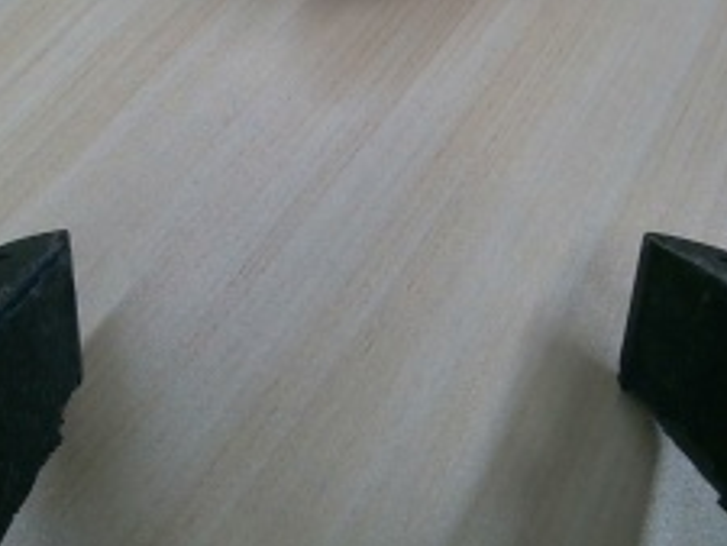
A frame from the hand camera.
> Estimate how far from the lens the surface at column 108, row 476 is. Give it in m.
I'd say 0.097 m.
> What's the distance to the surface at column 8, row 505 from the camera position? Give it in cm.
Looks like 6.8 cm.
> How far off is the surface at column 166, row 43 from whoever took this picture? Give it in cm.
Looks like 12.8 cm.
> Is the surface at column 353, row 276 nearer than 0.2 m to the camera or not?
yes
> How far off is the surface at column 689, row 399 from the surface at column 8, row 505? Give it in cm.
I get 7.5 cm.
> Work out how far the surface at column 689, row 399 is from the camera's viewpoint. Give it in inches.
The camera is 3.3 in from the surface at column 689, row 399.
